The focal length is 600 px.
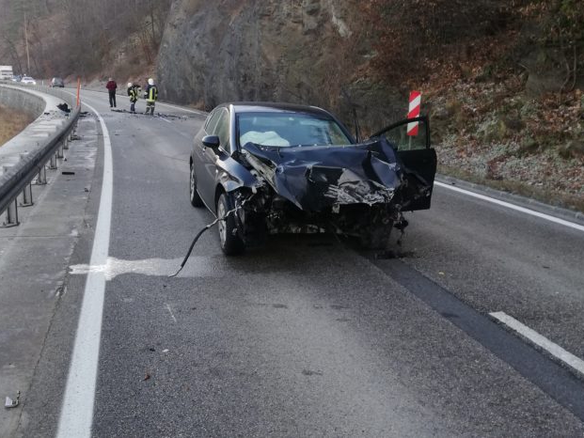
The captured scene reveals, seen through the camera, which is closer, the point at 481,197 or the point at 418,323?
the point at 418,323

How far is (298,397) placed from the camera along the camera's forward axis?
3.75 m

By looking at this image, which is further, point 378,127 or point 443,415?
point 378,127

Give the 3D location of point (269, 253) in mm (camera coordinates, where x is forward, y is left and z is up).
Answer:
(6726, 252, -382)

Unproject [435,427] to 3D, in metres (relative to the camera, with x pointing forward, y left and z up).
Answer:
(3.45, -0.82, -1.18)

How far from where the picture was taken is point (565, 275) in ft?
20.0

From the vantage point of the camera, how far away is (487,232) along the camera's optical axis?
25.7 feet

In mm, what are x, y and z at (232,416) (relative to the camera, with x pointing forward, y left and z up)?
(3511, 345, -1153)

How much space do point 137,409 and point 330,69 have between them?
737 inches

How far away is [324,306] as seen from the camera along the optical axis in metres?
5.23

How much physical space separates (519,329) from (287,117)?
4.05m

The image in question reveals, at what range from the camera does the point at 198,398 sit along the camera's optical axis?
370 centimetres

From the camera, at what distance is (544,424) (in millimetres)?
3483

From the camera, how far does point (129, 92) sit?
32.9m

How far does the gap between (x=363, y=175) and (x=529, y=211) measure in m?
4.26

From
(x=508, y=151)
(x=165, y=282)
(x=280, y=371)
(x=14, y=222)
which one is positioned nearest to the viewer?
(x=280, y=371)

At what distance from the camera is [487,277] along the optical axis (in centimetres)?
598

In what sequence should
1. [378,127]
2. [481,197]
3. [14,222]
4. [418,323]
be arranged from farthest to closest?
[378,127]
[481,197]
[14,222]
[418,323]

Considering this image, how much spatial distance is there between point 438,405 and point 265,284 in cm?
243

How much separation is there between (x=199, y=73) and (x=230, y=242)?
3596cm

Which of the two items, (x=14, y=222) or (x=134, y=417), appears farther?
(x=14, y=222)

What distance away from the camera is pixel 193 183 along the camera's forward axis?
9.15 metres

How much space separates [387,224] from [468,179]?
5.91 meters
